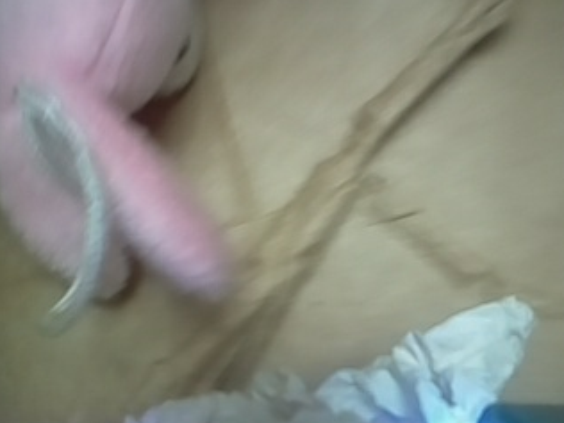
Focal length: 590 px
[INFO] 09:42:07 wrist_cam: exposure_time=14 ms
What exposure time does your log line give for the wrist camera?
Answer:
The log gives an exposure time of 14 ms.
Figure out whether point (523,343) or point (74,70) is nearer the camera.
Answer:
point (74,70)
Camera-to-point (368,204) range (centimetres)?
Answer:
10 centimetres
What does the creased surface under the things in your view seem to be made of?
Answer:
Brown paper
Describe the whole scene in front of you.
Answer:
A pink plush toy with a long, floppy ear-like part lies at the upper left, with a pale, shiny loop beside it. It rests on a creased brown surface, and a crumpled whitish material runs along the bottom. The picture is rather blurry, and a bit of blue shows in the lower right corner.
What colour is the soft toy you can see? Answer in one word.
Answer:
Pink
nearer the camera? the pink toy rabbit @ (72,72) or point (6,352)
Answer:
the pink toy rabbit @ (72,72)
